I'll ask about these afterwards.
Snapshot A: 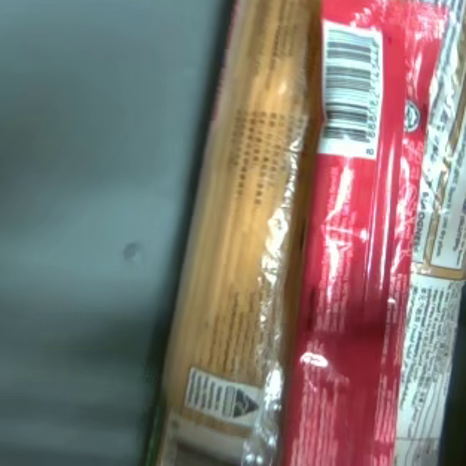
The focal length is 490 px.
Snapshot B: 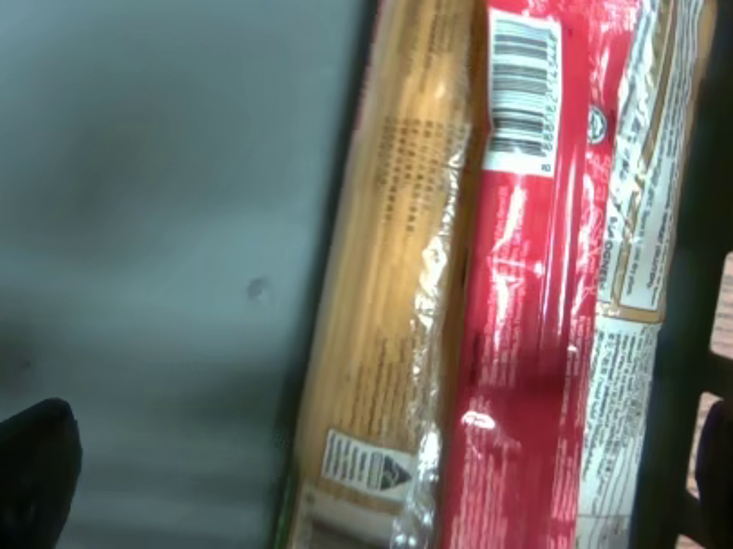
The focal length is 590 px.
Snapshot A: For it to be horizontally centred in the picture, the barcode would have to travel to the left.
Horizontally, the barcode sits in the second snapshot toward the right.
